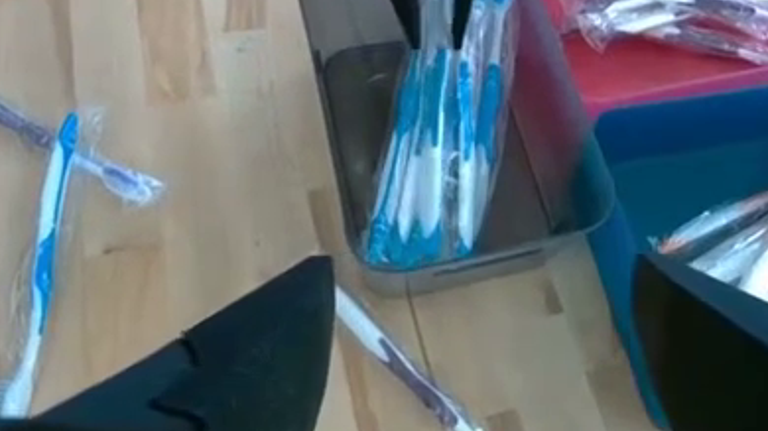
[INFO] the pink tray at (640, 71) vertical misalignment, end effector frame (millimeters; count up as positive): -33
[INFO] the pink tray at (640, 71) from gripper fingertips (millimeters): 382
